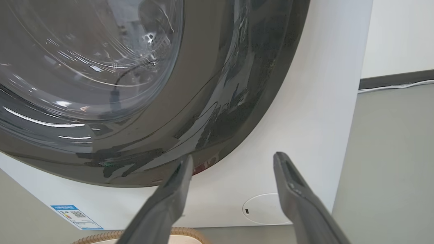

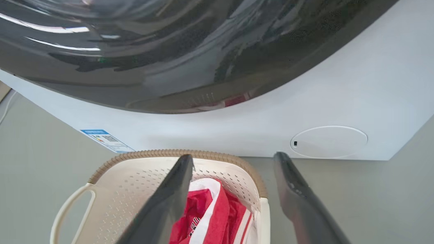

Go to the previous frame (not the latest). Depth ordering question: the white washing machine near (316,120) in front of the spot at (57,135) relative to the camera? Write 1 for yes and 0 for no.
1

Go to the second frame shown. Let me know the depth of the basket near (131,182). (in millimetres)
361

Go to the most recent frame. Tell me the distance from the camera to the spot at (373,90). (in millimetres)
184

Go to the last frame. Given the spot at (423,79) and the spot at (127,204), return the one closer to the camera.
spot at (423,79)

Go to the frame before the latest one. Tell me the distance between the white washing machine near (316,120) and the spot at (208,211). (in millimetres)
265

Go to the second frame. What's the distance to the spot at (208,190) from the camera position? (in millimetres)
334

